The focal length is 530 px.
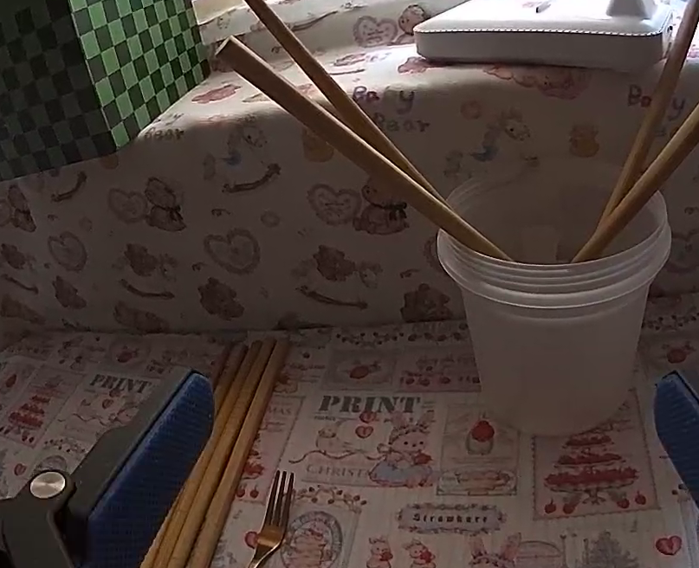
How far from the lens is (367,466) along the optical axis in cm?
24.7

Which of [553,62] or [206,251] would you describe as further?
[206,251]

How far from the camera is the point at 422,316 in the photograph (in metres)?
0.32

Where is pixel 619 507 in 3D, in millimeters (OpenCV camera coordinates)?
(109, 99, 190)

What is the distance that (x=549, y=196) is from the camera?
0.25m

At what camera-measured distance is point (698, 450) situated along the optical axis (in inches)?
3.06

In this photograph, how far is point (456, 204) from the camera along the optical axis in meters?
0.22

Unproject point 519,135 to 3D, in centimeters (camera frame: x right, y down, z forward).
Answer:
(8.1, -7.1, 24.0)

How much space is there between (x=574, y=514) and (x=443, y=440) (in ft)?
0.25

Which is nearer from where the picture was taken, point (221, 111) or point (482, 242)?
point (482, 242)

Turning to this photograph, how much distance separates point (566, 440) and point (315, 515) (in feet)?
0.40

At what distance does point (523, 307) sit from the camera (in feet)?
0.60

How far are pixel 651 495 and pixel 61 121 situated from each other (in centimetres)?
34.6

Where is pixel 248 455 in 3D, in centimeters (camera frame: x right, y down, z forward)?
(-5.4, 8.9, 26.5)

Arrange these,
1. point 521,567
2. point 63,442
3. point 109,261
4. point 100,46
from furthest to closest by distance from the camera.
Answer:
1. point 109,261
2. point 63,442
3. point 100,46
4. point 521,567

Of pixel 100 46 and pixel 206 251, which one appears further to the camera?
pixel 206 251

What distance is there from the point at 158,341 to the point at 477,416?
228 millimetres

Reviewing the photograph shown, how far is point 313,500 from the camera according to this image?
0.24 m

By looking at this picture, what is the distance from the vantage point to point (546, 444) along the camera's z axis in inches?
9.05

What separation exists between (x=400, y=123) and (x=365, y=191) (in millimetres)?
42

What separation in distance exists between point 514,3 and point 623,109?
0.308 feet

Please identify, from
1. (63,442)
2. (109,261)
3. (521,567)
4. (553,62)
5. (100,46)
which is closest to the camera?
(521,567)

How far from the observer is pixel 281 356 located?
1.063 feet
